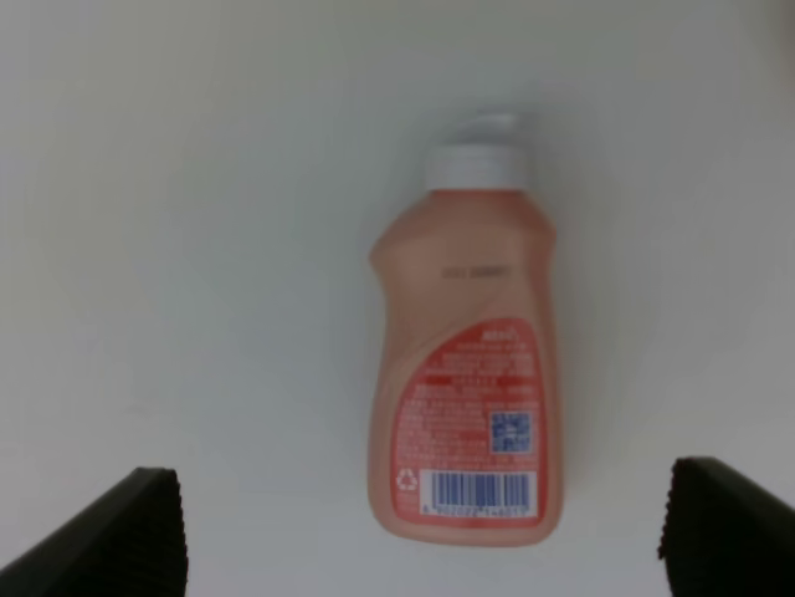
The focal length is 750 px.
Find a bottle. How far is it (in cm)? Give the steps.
Position in the image: (467, 459)
Edge pixels: (465, 124), (465, 544)
Span in pixels = 544 − 124 = 420 px
Actual span ≈ 12.6 cm
Depth = focal length × actual span / span in pixels = 750 × 12.6 / 420 = 22.5 cm
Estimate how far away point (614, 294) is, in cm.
23.4
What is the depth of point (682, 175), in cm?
23.0
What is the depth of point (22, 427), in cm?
26.1
